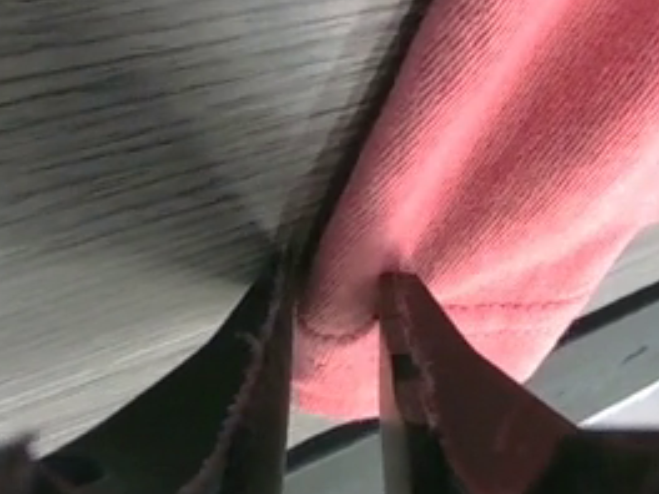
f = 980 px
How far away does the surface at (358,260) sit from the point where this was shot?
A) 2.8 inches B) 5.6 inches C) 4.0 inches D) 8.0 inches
B
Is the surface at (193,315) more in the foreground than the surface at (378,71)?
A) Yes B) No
B
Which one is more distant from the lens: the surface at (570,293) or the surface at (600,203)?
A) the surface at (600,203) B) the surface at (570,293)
B
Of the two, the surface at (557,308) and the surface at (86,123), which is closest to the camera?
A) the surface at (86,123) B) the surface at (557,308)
A
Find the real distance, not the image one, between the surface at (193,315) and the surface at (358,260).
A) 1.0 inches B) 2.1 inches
A
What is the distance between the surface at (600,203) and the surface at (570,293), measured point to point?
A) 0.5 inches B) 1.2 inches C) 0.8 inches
B
